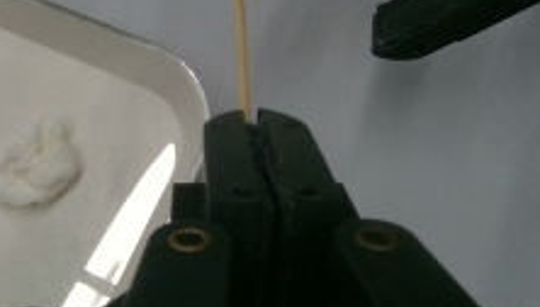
How far away does pixel (531, 288) sit from the point where this was shot, in inches? Roughly is fine.

7 in

Measure pixel (290, 8) to pixel (244, 237), straight line. [inches] Roughly is fine.

5 in

How far away from the viewer does pixel (100, 76) sit, in inches? Roughly is fine.

7 in

How much further away from here is pixel (485, 254) than pixel (244, 237), in inches? Roughly is fine.

4 in

Where along the depth axis is pixel (422, 183), counting from the camera, in inches? Roughly is fine.

7 in

